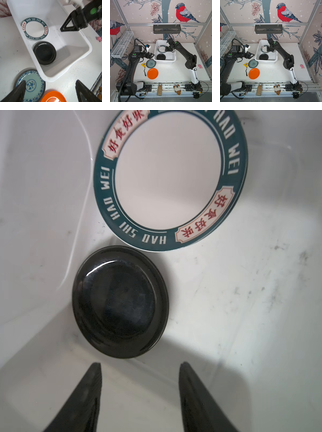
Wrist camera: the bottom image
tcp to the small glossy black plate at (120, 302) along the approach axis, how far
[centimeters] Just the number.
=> 15.7
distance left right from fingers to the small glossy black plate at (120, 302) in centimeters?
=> 2.7 left
